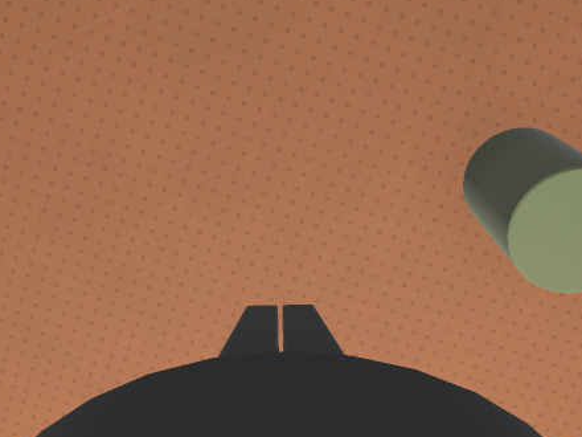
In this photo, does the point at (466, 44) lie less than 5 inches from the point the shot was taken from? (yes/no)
No
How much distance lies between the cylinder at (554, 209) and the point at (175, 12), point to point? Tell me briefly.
~7.8 inches
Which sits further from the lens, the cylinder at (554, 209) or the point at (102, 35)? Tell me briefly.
I think the point at (102, 35).
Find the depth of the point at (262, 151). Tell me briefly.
13.2 inches or so.
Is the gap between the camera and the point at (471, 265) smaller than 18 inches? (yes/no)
Yes
